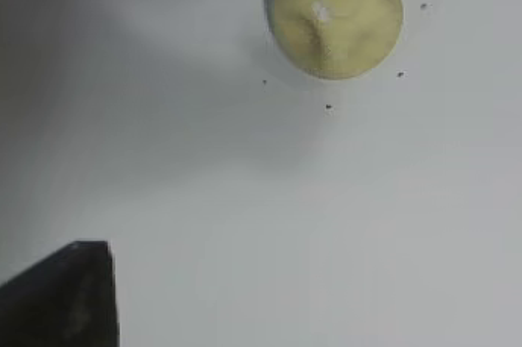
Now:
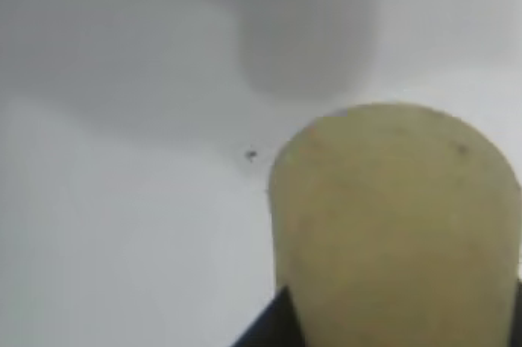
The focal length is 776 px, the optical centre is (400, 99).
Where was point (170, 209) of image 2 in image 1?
[228, 0]
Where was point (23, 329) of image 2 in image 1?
[149, 78]
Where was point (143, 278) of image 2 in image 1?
[215, 41]
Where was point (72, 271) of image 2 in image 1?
[175, 42]
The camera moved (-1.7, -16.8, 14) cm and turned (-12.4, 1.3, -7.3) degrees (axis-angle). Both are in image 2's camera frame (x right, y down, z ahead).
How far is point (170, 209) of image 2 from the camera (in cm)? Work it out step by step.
Same point in image 1: (228, 0)
Lens distortion: small
Corrected for the turn = (228, 0) rotated by (12.4, -1.3, 7.3) degrees = (225, -203)
Shift in y = -203 - 209 = -412 px
Pixels from centre = -203 - 99 = -302 px
Depth = (focal length · move down - pixels from centre · move ahead) / shift = (776 · (-16.8) - (-302) · 14) / (-412) = (-13036.8 - (-4228)) / (-412) = -8808.8 / (-412) = 21.4 cm
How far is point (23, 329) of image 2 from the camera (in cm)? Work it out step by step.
Same point in image 1: (149, 78)
Lens distortion: small
Corrected for the turn = (149, 78) rotated by (12.4, -1.3, 7.3) degrees = (136, -129)
Shift in y = -129 - 329 = -458 px
Pixels from centre = -129 - 99 = -228 px
Depth = (focal length · move down - pixels from centre · move ahead) / shift = (776 · (-16.8) - (-228) · 14) / (-458) = (-13036.8 - (-3192)) / (-458) = -9844.8 / (-458) = 21.5 cm
